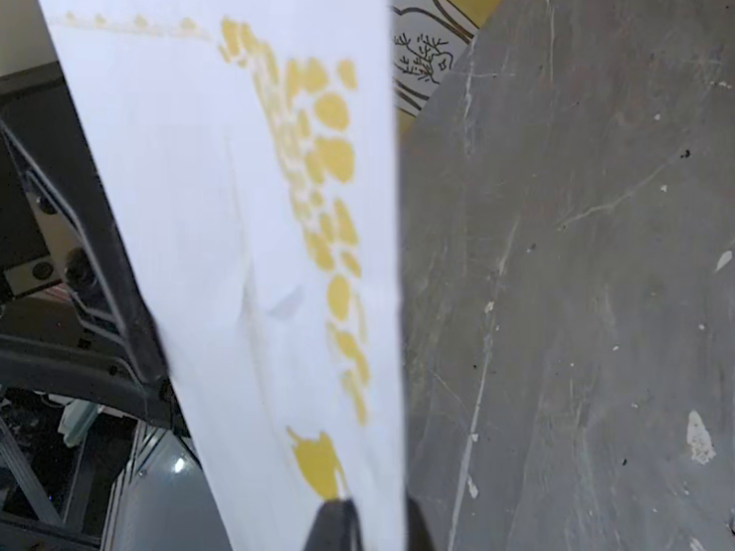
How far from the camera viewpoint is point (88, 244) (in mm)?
168

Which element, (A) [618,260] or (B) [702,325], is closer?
(B) [702,325]

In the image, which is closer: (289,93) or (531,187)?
(289,93)

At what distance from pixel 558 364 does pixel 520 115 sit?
0.20 meters

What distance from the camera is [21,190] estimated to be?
16.4 cm

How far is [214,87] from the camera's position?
83mm

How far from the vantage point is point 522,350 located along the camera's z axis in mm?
433

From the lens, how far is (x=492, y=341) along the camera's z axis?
1.501 ft

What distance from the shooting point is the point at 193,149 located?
0.318 feet

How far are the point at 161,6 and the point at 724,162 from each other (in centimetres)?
34.9

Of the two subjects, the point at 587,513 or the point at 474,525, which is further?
the point at 474,525

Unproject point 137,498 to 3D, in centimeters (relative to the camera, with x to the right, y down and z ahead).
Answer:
(-29.4, 25.9, 91.0)

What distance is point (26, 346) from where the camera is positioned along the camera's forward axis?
43.0cm

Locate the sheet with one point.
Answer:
[234, 225]

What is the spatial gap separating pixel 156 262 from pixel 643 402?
288 mm

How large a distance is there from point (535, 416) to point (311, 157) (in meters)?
0.36

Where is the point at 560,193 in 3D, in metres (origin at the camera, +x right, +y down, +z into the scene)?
(0.130, -0.053, 0.452)

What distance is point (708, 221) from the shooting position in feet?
1.16
